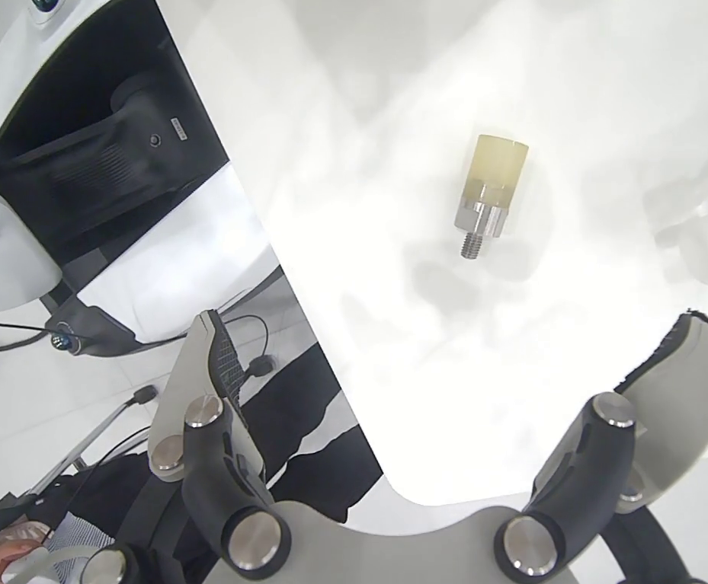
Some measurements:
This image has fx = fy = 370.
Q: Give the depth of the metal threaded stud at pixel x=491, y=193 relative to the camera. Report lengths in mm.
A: 177 millimetres
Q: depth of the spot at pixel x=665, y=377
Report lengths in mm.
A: 75 millimetres
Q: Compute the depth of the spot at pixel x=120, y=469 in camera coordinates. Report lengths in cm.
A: 64.6 centimetres
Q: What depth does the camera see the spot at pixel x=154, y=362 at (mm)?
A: 1087 millimetres
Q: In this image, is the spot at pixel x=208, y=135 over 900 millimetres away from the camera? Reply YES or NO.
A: NO
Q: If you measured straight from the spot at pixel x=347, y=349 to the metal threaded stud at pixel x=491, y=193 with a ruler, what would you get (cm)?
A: 14.2 centimetres
